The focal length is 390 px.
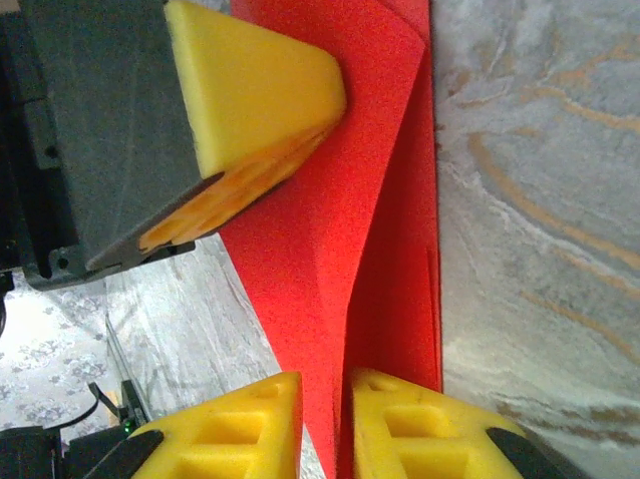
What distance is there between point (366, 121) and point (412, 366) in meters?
0.056

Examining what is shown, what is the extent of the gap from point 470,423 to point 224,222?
0.090 m

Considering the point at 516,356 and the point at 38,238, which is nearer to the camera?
the point at 516,356

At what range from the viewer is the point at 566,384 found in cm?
6.2

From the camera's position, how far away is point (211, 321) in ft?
0.672

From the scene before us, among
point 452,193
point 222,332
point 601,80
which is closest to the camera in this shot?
point 601,80

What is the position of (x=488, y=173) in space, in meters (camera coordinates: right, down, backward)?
(0.030, -0.012, -0.070)

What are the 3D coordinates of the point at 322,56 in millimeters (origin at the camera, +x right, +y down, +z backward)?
(1, -42, -90)

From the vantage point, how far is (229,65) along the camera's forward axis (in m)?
0.078

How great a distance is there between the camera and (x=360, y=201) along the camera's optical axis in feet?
0.304

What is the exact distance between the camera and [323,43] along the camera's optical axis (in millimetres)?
97

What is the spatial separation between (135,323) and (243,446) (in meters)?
0.392

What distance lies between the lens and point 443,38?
0.075 metres

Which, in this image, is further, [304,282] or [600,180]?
[304,282]

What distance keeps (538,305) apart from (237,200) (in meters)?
0.078

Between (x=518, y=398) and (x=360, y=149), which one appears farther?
(x=360, y=149)

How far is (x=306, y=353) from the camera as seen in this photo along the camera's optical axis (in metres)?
0.121

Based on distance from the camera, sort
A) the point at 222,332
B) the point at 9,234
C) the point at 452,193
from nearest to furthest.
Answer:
the point at 452,193 → the point at 9,234 → the point at 222,332

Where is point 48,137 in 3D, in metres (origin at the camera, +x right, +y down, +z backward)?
(-0.062, -0.023, -0.089)

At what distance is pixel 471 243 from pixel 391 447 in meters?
0.039

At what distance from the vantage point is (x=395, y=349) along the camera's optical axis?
0.290 ft

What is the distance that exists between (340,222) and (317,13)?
0.053 metres

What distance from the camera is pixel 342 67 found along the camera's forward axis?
9.3 centimetres
